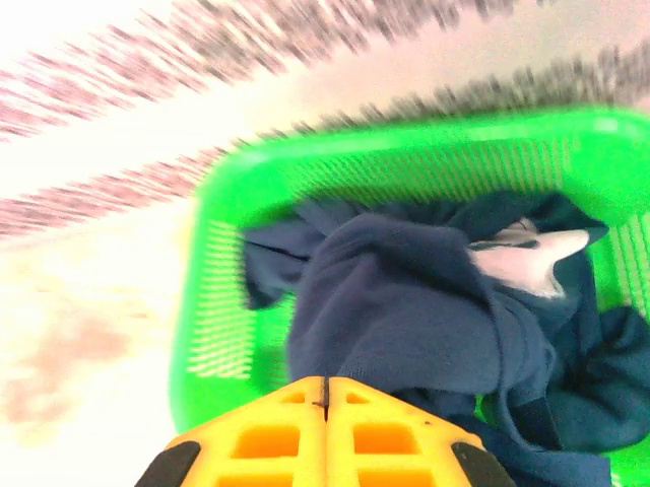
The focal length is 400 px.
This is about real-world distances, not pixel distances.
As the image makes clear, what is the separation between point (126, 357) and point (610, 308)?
45.9 cm

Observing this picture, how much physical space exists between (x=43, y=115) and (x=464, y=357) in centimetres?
34.1

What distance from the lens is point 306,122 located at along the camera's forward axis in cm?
33.5

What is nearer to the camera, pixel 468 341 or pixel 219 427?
pixel 219 427

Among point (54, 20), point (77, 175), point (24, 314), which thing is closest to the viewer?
point (54, 20)

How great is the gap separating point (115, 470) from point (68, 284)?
8.80 inches

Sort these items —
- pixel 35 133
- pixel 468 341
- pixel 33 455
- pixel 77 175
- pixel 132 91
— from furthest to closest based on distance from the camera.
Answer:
1. pixel 33 455
2. pixel 77 175
3. pixel 35 133
4. pixel 132 91
5. pixel 468 341

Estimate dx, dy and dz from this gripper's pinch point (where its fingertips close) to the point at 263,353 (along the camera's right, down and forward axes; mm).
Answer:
(-59, 66, 288)

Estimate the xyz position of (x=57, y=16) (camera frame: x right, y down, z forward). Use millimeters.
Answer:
(-156, -135, 231)

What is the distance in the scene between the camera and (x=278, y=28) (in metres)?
0.25

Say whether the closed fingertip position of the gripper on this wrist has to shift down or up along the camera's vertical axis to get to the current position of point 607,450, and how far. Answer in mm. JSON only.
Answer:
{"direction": "down", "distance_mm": 91}

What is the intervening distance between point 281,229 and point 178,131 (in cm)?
12.0

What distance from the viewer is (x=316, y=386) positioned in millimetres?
85

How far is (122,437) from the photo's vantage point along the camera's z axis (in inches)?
15.75

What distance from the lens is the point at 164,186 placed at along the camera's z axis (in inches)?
16.18

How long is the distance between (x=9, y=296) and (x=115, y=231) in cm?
16.3

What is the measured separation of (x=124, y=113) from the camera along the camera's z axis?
12.12 inches

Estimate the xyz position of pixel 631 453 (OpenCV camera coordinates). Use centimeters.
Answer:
(18.9, 12.7, 24.5)

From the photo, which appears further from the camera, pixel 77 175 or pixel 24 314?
pixel 24 314

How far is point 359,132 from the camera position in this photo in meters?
0.34

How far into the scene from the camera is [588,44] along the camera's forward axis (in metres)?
0.28

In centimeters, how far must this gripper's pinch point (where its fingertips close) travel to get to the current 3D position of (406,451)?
2.7

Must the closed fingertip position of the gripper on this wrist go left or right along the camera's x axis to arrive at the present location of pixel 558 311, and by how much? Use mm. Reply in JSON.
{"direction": "right", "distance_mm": 150}

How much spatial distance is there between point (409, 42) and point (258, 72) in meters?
0.11

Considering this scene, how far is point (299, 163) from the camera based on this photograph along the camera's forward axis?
0.35 metres

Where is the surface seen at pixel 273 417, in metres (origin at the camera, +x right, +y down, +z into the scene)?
(-0.009, 0.031, 0.072)

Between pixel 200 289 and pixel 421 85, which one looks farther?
pixel 200 289
